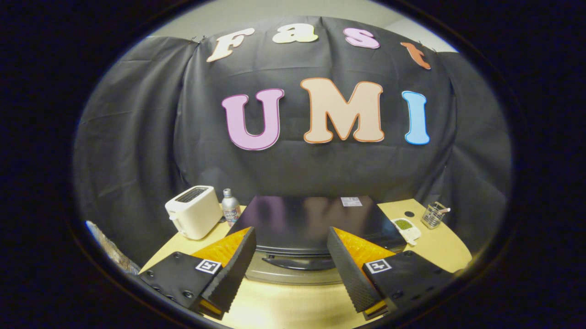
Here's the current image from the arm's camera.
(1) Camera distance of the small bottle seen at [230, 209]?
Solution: 43.3 cm
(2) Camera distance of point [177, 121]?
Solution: 61.8 cm
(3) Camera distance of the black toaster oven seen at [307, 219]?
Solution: 28.6 cm
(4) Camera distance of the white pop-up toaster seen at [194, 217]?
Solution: 38.5 cm
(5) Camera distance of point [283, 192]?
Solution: 68.5 cm
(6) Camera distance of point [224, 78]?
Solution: 53.5 cm
